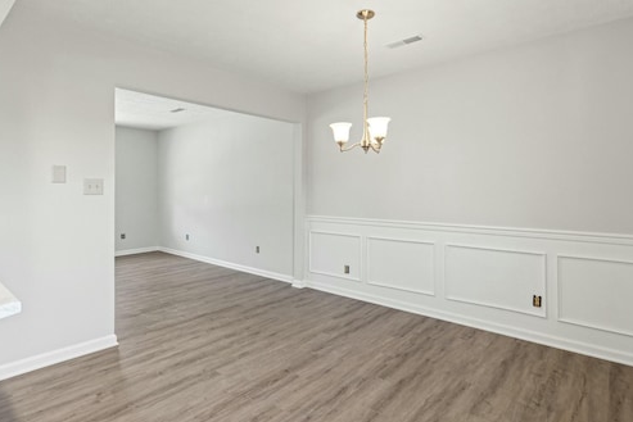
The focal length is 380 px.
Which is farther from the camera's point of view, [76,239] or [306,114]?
[306,114]

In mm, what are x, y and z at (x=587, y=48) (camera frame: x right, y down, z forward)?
(2194, -1321, 2851)

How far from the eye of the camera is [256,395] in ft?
8.25

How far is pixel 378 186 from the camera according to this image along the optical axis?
4.35 m

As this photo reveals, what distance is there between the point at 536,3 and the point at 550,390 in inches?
104

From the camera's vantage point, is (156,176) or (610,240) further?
(156,176)

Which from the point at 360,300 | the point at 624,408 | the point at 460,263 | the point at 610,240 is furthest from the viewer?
the point at 360,300

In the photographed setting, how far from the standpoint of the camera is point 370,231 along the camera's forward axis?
4.47 metres

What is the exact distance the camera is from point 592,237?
2.91 metres

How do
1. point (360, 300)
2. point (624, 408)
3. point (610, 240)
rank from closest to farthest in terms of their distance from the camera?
point (624, 408), point (610, 240), point (360, 300)

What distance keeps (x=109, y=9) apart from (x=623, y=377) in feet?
14.8

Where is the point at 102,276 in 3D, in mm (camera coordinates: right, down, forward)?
(-1768, 533, 3302)

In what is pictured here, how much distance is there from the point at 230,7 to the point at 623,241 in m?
3.43

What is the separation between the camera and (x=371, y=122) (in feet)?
8.30

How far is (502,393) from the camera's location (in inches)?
96.5

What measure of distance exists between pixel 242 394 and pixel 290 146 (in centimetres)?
366

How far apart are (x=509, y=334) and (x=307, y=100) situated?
3.61 metres

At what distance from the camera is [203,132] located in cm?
723

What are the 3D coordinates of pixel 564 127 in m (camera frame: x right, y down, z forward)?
(2.08, -0.70, 3.00)

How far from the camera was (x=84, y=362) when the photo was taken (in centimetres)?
307

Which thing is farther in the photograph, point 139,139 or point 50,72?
point 139,139

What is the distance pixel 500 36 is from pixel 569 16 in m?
0.52

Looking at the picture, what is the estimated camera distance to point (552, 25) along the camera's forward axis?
2.81 m
